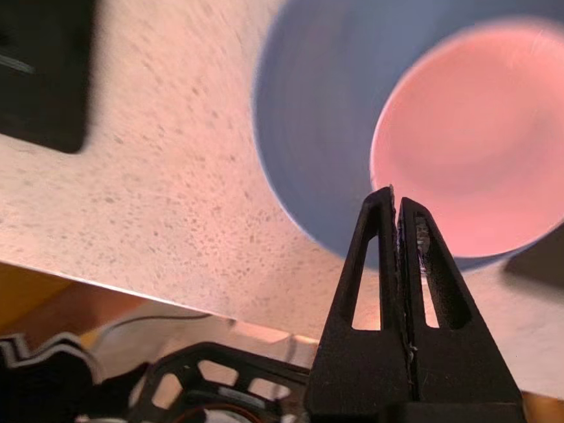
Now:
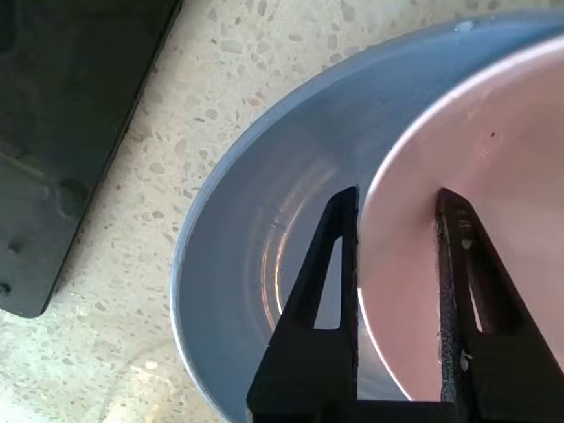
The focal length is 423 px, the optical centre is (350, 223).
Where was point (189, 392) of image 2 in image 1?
[199, 210]
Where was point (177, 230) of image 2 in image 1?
[149, 56]
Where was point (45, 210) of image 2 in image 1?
[65, 57]
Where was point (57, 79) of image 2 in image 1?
out of view
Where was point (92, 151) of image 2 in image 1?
[82, 3]
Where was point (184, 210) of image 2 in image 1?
[149, 37]
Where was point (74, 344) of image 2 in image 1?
[111, 182]
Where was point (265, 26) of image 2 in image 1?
out of view
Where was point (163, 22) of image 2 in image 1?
out of view
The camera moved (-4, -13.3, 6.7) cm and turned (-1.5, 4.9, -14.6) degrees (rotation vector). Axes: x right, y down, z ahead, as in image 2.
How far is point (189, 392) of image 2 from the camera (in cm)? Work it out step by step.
In image 1: (199, 210)
Lens distortion: small
With the camera's turn undone = (199, 210) rotated by (1.5, -4.9, 14.6) degrees = (167, 155)
Parallax in y = 155 - 392 = -237 px
Pixels from centre = 155 - 223 = -68 px
Depth = (focal length · move down - pixels from centre · move ahead) / parallax = (423 · (-13.3) - (-68) · 6.7) / (-237) = (-5625.9 - (-455.6)) / (-237) = -5170.3 / (-237) = 21.8 cm
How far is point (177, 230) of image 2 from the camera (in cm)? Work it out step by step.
In image 1: (149, 56)
Lens distortion: small
With the camera's turn undone = (149, 56) rotated by (1.5, -4.9, 14.6) degrees = (154, -17)
Parallax in y = -17 - 230 = -247 px
Pixels from centre = -17 - 223 = -240 px
Depth = (focal length · move down - pixels from centre · move ahead) / parallax = (423 · (-13.3) - (-240) · 6.7) / (-247) = (-5625.9 - (-1608)) / (-247) = -4017.9 / (-247) = 16.3 cm
